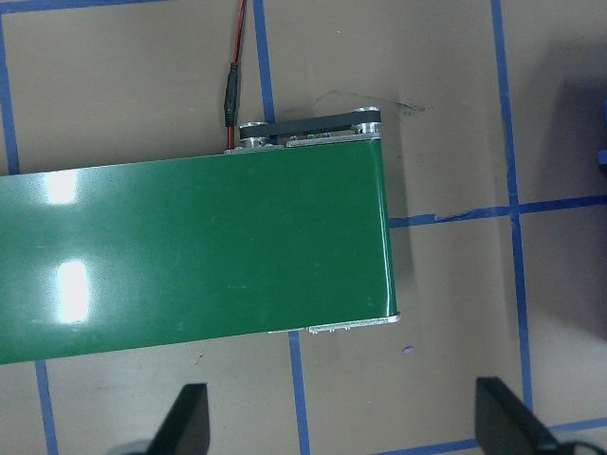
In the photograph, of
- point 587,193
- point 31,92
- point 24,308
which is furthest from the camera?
point 587,193

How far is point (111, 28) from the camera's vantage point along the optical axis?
1.334 ft

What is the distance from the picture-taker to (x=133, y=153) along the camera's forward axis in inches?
16.26

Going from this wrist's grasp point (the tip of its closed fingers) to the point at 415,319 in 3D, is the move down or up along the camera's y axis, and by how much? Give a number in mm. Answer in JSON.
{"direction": "down", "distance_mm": 36}

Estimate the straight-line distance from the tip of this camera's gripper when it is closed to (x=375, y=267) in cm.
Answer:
21.3

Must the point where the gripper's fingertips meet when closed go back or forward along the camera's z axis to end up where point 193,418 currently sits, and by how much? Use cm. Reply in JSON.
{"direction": "back", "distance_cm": 3.3}

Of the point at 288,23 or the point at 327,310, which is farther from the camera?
the point at 288,23

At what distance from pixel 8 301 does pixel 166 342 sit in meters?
0.128

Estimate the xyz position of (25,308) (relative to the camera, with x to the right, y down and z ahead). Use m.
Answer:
(-0.226, 0.067, 0.346)

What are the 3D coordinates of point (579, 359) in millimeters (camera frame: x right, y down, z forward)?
(283, 142, 457)

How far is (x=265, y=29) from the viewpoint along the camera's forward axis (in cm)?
41.7

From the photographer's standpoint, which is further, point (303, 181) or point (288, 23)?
point (288, 23)

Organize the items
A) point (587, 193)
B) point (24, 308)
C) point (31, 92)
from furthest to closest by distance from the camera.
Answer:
1. point (587, 193)
2. point (31, 92)
3. point (24, 308)

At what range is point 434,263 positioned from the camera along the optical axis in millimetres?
441

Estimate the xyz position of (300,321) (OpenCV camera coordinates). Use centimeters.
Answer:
(-0.8, 8.0, 36.2)

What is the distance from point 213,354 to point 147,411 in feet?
0.280

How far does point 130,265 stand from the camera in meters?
0.352

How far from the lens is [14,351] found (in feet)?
1.134

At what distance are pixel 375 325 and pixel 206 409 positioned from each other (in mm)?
312

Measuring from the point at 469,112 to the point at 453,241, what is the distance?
0.130 meters

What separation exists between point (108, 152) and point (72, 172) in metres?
0.070

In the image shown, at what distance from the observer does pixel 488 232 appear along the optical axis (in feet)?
1.455

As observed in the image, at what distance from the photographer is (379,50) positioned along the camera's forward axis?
0.426m

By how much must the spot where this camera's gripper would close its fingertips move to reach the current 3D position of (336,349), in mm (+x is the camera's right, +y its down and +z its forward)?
(16, 64, 277)

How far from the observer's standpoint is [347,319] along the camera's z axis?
364 mm

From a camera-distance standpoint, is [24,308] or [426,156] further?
[426,156]

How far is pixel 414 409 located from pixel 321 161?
0.273m
